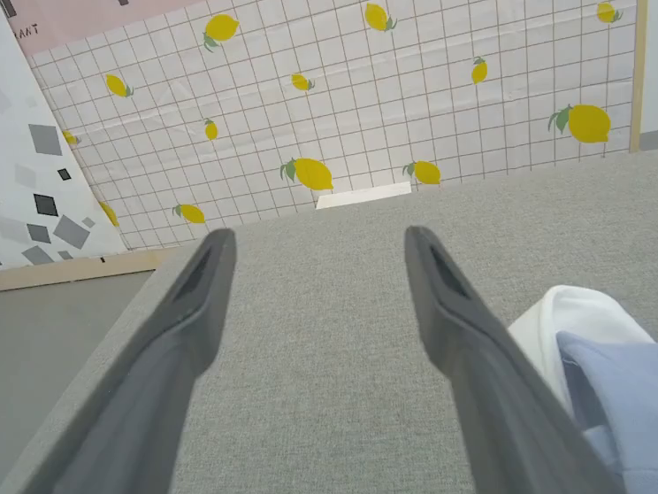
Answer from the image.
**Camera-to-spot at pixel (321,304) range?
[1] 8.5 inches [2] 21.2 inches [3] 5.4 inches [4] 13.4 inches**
4

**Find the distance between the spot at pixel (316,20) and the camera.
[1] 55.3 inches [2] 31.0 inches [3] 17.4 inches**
2

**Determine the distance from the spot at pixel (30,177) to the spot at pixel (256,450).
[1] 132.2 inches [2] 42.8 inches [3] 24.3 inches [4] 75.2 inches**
2

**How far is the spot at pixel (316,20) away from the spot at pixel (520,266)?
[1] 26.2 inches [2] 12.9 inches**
1

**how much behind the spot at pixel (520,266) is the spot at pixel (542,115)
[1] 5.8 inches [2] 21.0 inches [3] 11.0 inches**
2

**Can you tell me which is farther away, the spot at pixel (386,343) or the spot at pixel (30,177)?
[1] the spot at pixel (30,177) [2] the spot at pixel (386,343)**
1

